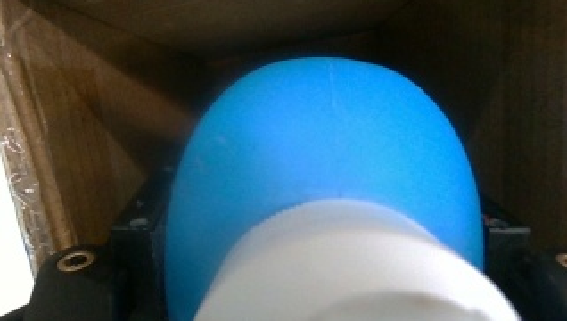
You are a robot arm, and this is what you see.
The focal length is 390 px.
Nearer to camera: the point at (9, 220), or the point at (68, 95)?
Answer:
point at (68, 95)
Nearer to camera: the point at (106, 138), or the point at (557, 282)?
Answer:
point at (557, 282)
distance the point at (557, 282) and the point at (57, 216)
(Unit: cm) Just the number.
Answer:
8.4
